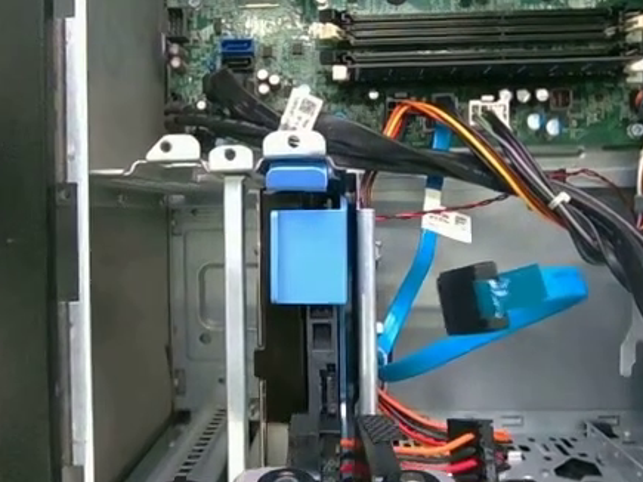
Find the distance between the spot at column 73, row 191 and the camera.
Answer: Approximately 15.3 cm
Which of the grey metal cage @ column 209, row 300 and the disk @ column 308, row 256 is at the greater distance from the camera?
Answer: The grey metal cage
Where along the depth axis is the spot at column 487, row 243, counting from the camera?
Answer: Approximately 31.9 cm
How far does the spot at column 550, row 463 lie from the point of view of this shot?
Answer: Approximately 28.0 cm
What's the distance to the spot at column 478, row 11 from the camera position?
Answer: Approximately 29.5 cm
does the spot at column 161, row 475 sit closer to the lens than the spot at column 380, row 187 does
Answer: Yes
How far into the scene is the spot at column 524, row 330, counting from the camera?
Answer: Approximately 31.9 cm
